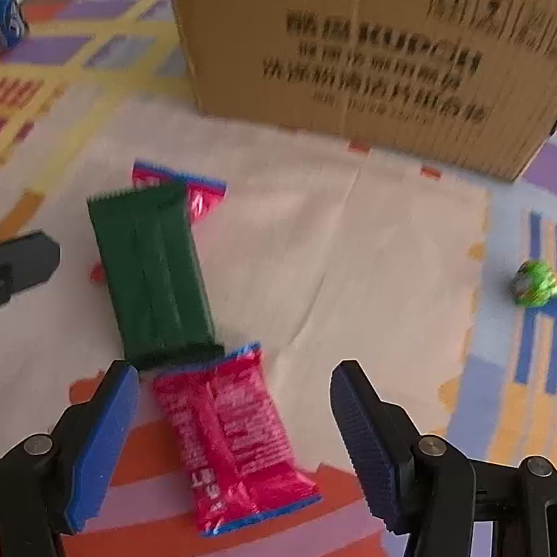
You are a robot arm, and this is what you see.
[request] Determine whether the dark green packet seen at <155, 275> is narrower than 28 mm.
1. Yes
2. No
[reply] 2
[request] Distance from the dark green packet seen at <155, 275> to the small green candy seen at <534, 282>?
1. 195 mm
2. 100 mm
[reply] 1
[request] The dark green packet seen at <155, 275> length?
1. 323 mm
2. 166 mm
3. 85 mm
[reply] 3
